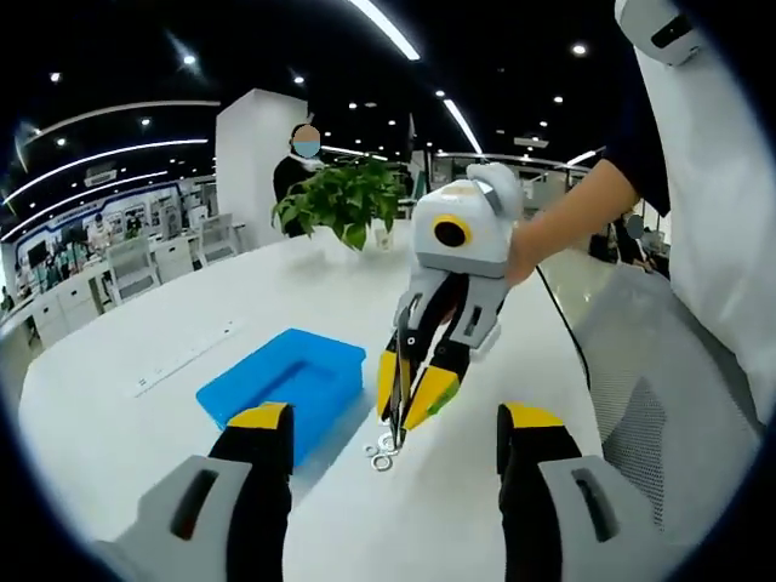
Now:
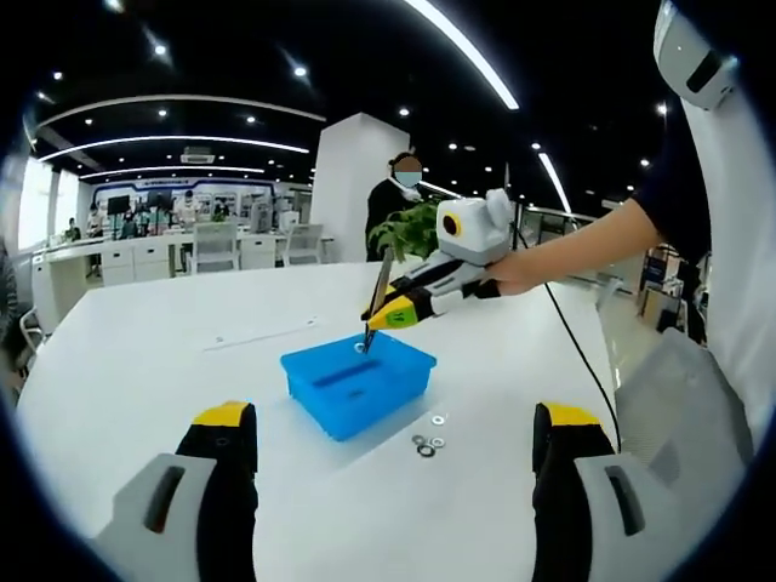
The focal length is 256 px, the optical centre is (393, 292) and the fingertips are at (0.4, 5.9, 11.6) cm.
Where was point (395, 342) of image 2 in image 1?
[315, 338]
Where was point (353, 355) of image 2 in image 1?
[274, 364]
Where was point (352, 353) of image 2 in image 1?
[272, 362]
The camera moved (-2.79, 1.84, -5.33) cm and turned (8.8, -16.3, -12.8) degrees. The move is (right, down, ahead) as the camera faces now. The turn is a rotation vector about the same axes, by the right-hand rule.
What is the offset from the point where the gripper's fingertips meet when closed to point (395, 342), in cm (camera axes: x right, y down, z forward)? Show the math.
Same point in image 1: (315, 338)
Lens distortion: small
Without the rotation = (315, 338) rotated by (-8.8, 16.3, 12.8) degrees = (376, 366)
Shift in y = 366 - 342 = 24 px
Pixels from centre = 366 - 292 = 74 px
Depth = (focal length · move down - pixels from centre · move ahead) / shift = (256 · 1.84 - 74 · (-5.33)) / 24 = (471.04 - (-394.42)) / 24 = 865.46 / 24 = 36.1 cm
Right of the camera = (x - centre x) · depth / focal length = (395 - 393) · 36.1 / 256 = 0.3 cm
Down from the camera = (y - centre y) · depth / focal length = (342 - 292) · 36.1 / 256 = 7.1 cm
From the fingertips = (right, down, depth) - fingertips = (0.3, 7.1, 36.1) - (0.4, 5.9, 11.6) = (-0.1, 1.2, 24.5) cm
Between the fingers? no
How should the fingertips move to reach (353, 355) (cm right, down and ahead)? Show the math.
Same point in image 1: (274, 364)
Lens distortion: large, but it mostly cancels out here
Without the rotation = (274, 364) rotated by (-8.8, 16.3, 12.8) degrees = (334, 380)
Shift in y = 380 - 355 = 25 px
Pixels from centre = 380 - 292 = 88 px
Depth = (focal length · move down - pixels from centre · move ahead) / shift = (256 · 1.84 - 88 · (-5.33)) / 25 = (471.04 - (-469.04)) / 25 = 940.08 / 25 = 37.6 cm
Right of the camera ≈ -6.0 cm
Down from the camera ≈ 9.6 cm
From the fingertips = (right, down, depth) - fingertips = (-6.0, 9.6, 37.6) - (0.4, 5.9, 11.6) = (-6.4, 3.7, 26.0) cm
Between the fingers? no
